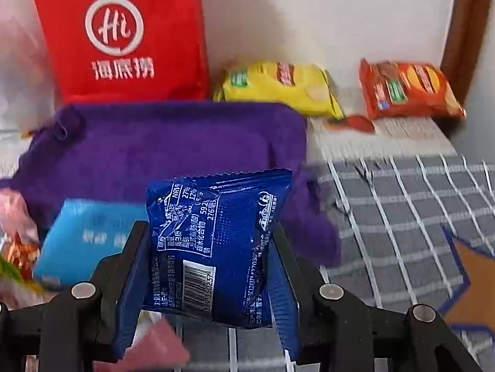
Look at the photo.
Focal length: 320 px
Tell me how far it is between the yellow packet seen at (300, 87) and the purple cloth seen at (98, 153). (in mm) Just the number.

306

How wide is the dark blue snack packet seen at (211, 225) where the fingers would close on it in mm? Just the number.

40

